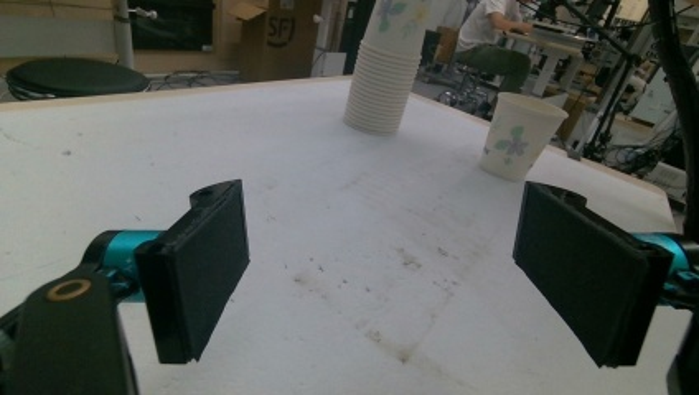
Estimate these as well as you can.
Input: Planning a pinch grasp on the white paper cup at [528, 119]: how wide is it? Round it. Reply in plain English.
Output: Measured across, the white paper cup at [528, 119] comes to 6cm.
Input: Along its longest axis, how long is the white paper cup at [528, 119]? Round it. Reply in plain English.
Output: Judging from the image, the white paper cup at [528, 119] is about 10cm long.
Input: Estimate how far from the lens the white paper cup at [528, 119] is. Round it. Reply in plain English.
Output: The estimated depth of the white paper cup at [528, 119] from the camera is 35cm.
